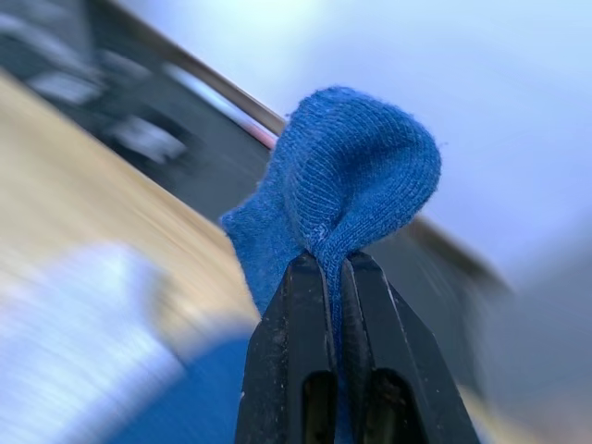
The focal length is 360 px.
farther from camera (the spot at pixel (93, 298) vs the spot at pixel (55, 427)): The spot at pixel (93, 298).
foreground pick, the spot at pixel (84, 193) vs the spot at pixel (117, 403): The spot at pixel (117, 403).
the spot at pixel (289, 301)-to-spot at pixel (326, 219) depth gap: 0.021 meters.
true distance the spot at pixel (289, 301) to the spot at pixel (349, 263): 0.019 meters.
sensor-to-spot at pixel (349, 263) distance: 0.085 meters.
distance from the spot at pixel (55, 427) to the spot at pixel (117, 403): 0.028 meters.
